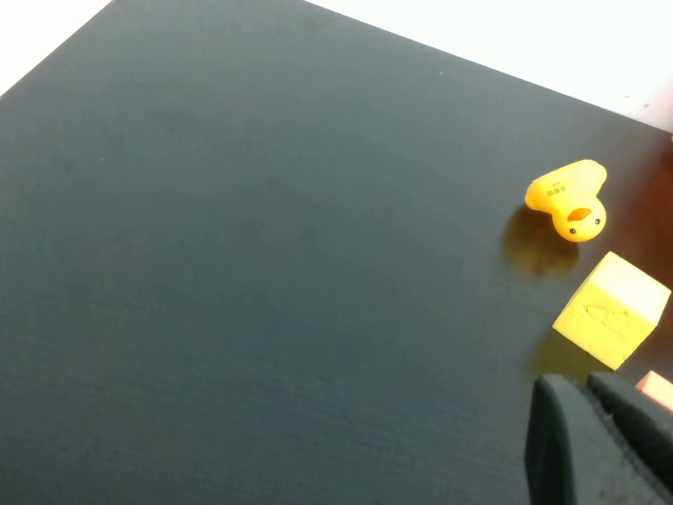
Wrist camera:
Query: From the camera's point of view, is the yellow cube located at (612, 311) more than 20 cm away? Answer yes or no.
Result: yes
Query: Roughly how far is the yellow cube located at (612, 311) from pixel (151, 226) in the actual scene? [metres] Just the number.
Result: 0.225
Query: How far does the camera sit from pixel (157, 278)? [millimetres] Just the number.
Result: 280
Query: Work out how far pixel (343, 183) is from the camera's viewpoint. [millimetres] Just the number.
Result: 375
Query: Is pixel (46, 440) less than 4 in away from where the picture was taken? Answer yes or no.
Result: no
